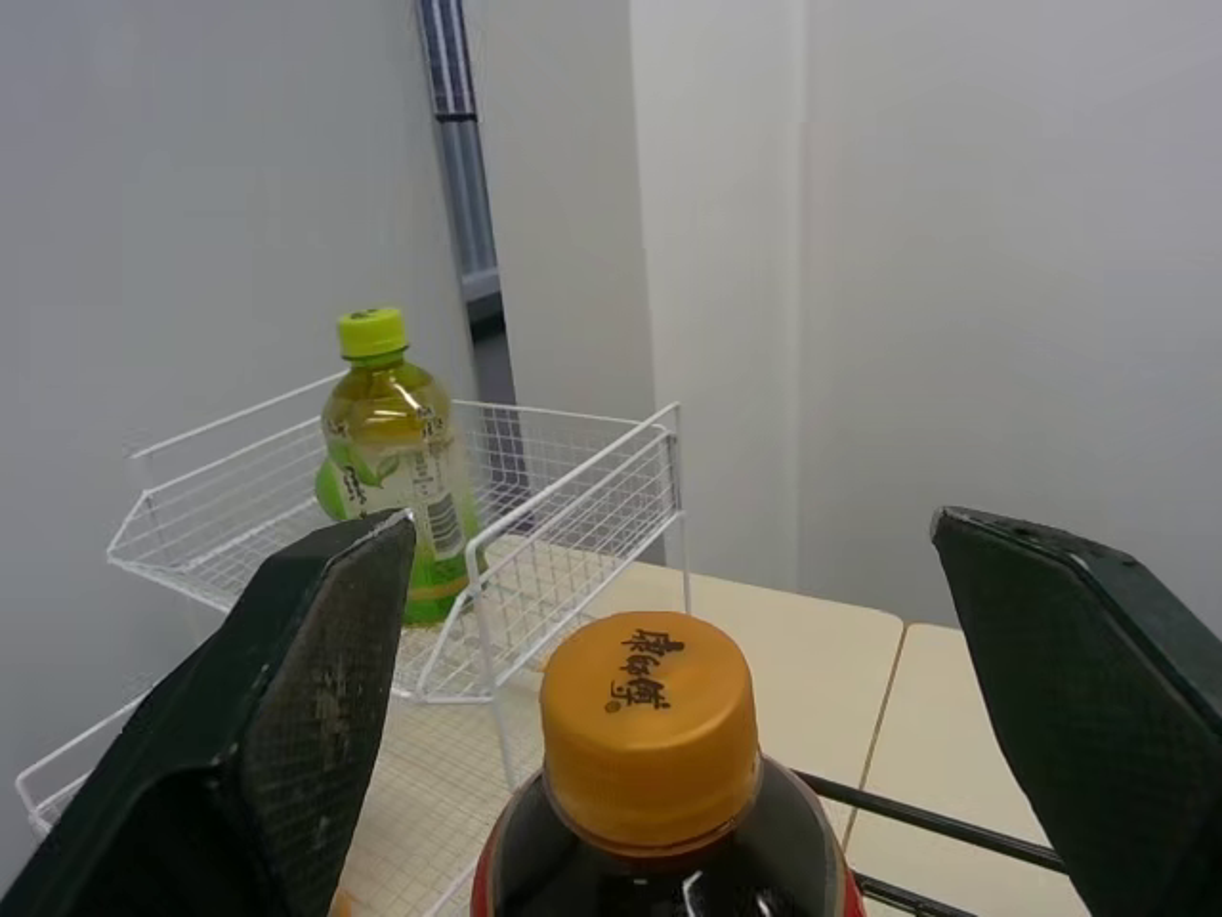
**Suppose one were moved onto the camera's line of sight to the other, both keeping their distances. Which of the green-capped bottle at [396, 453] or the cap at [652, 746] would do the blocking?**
The cap

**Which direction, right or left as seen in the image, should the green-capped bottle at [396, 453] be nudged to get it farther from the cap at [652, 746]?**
Left

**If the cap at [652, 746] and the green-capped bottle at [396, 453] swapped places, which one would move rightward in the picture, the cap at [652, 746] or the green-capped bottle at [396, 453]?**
The green-capped bottle

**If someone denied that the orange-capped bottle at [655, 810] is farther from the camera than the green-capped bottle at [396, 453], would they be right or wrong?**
Right

